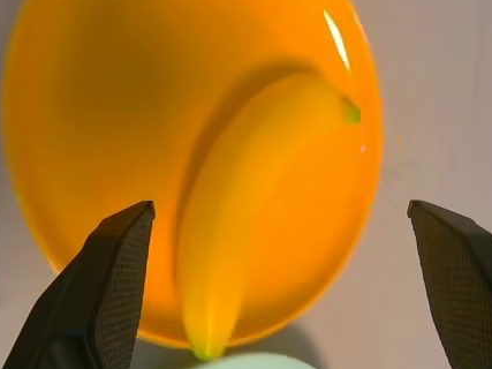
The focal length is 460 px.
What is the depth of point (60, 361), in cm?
7.8
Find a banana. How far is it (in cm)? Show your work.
Location: (300, 108)
Opposite edges: (182, 309), (318, 76)
Size in the image = √((318 - 182)² + (309 - 76)²) = 270 px
Actual size ≈ 13.2 cm
Depth = focal length · actual size / size in the image = 460 · 13.2 / 270 = 22.5 cm
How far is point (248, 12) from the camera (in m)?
0.222
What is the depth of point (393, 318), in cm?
30.0
